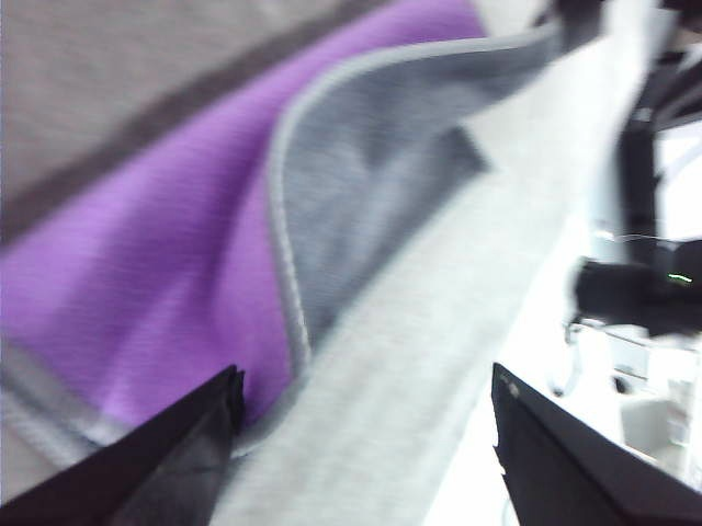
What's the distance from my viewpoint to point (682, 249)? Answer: 465 mm
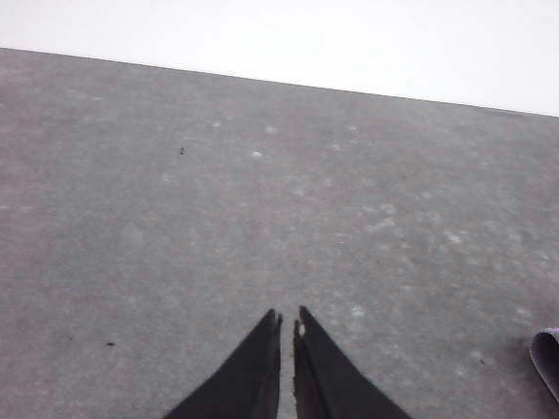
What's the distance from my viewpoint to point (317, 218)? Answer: 389 mm
